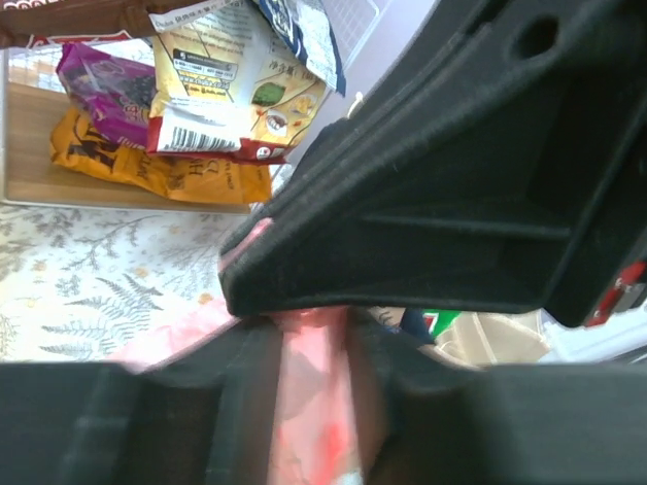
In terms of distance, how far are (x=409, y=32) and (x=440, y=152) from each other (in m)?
0.583

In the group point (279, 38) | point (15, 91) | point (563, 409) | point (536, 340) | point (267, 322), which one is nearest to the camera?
point (563, 409)

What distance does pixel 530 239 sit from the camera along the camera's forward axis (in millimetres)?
95

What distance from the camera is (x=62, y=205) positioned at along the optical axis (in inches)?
17.61

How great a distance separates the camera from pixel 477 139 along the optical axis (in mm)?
87

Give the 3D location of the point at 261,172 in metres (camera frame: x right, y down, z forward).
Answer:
(-0.084, -0.095, 0.548)

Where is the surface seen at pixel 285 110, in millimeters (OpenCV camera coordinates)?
(-39, -138, 423)

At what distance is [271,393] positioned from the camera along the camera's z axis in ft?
0.341

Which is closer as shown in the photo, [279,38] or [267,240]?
[267,240]

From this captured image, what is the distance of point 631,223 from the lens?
0.085 metres

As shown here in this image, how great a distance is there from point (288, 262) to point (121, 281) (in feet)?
1.340

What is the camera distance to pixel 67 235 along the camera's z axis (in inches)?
17.07

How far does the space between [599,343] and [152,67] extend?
0.618 m

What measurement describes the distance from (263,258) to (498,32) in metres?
0.064

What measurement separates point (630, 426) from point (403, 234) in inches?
2.61

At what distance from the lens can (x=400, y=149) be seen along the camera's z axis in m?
0.080

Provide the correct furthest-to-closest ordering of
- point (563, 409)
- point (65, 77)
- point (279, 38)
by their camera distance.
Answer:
point (65, 77)
point (279, 38)
point (563, 409)

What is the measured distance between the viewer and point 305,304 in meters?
0.097

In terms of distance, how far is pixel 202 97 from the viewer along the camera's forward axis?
1.154 ft

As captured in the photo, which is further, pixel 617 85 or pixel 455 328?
pixel 455 328

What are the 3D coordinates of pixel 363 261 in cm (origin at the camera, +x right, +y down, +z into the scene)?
(0.9, 0.4, 9.6)

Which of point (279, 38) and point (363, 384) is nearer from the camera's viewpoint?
point (363, 384)
